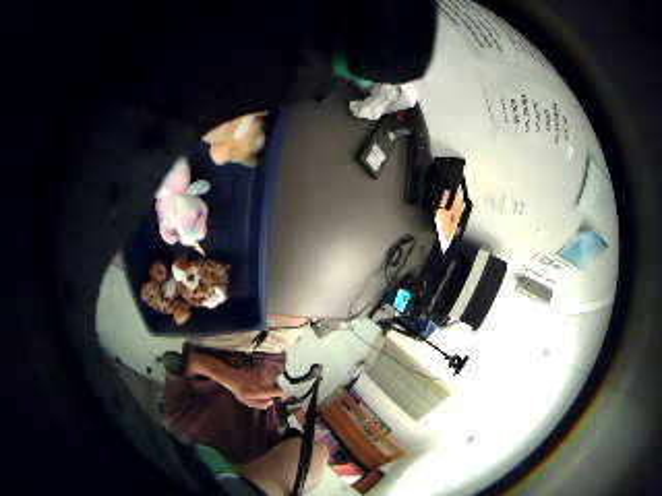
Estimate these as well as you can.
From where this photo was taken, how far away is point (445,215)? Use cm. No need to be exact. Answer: 49
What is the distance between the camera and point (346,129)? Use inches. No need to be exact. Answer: 13
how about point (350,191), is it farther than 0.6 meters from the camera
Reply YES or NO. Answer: NO
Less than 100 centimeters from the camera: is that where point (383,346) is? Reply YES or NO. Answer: NO
